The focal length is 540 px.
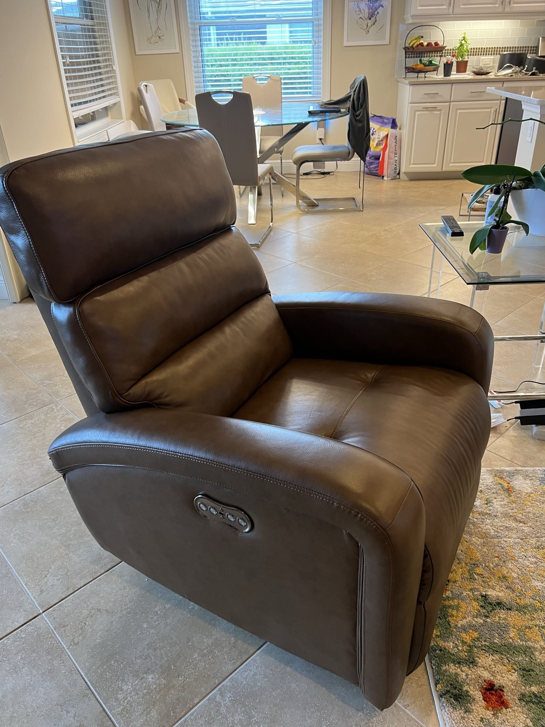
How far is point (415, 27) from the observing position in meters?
5.15

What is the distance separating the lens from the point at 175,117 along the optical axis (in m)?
4.13

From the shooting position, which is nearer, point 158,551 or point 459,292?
point 158,551

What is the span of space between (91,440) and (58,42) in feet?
11.4

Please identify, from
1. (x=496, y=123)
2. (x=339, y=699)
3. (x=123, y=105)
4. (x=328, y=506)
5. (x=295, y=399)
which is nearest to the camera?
(x=328, y=506)

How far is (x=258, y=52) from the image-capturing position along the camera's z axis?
5491 mm

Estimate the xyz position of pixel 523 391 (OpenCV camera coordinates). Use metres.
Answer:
(0.97, 0.11, 2.08)

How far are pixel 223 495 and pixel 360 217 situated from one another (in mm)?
3713

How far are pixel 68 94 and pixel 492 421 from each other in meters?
3.36

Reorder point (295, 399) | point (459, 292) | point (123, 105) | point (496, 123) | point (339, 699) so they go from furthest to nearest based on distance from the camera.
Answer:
point (123, 105), point (459, 292), point (496, 123), point (295, 399), point (339, 699)

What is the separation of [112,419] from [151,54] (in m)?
5.42

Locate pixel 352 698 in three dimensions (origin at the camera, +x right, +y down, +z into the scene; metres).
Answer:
(0.17, 0.70, 1.12)

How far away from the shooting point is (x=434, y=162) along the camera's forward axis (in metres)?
5.15

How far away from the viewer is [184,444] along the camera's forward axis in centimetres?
94

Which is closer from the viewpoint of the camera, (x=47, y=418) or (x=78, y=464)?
(x=78, y=464)

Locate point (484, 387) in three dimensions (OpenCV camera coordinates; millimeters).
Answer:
(563, 64, 1426)

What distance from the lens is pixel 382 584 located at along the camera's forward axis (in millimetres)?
844

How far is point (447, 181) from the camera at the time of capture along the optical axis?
524cm

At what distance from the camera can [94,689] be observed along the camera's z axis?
1162mm

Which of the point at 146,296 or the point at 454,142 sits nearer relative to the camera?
the point at 146,296

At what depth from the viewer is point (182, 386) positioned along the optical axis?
120 cm

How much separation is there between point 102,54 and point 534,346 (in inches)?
168

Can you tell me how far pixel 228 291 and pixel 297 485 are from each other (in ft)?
2.34
